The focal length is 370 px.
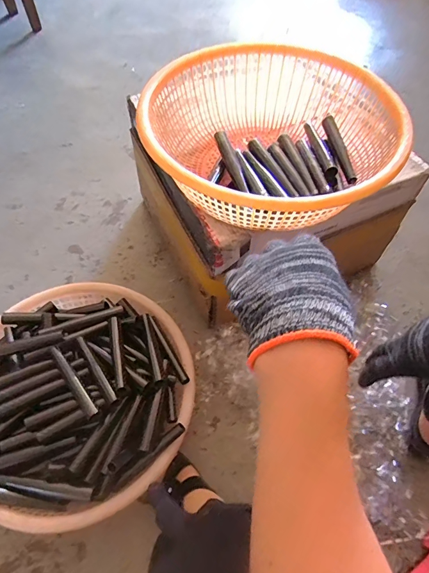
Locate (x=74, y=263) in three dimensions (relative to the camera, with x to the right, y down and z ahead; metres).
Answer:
(-0.341, -0.057, 0.908)

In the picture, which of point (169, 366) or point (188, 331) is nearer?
point (169, 366)

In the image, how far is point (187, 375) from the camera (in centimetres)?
64.2

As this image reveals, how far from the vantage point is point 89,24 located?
1.490 meters

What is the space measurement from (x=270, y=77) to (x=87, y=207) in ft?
1.867

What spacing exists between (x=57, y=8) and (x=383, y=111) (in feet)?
5.176

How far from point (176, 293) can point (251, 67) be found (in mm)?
481

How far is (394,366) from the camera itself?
0.412 metres

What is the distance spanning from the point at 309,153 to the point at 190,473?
58.3cm

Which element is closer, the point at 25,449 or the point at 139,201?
the point at 25,449

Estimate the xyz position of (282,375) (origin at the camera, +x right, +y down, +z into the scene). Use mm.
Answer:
(39, 51, 214)

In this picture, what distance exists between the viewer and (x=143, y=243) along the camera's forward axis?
94.0 cm

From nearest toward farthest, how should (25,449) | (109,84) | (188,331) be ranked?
(25,449), (188,331), (109,84)

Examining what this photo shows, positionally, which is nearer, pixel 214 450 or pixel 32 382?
pixel 32 382

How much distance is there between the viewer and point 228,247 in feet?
1.952

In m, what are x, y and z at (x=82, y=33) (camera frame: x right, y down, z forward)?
(-0.514, -0.990, 1.456)

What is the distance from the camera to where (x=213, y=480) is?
2.244 feet

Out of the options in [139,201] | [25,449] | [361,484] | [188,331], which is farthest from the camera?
[139,201]

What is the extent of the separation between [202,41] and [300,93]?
2.993 feet

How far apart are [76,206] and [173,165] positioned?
60.4cm

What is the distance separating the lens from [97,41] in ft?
4.667

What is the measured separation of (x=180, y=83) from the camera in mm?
655

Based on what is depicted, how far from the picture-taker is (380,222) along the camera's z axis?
79.6 centimetres
